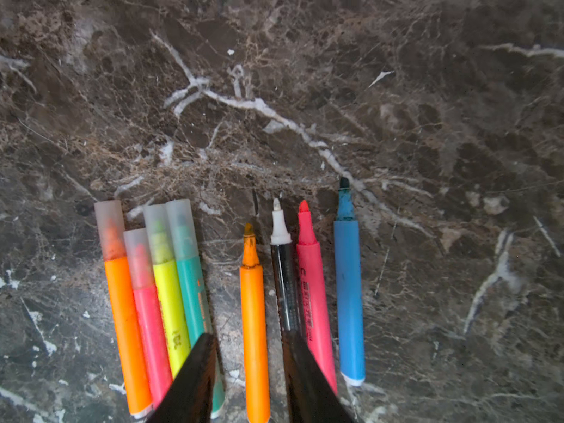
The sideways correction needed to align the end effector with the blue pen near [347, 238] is 6 centimetres to the right.
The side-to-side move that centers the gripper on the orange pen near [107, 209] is 9 centimetres to the left.
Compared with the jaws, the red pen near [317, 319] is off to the right.
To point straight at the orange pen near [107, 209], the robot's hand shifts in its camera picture up.
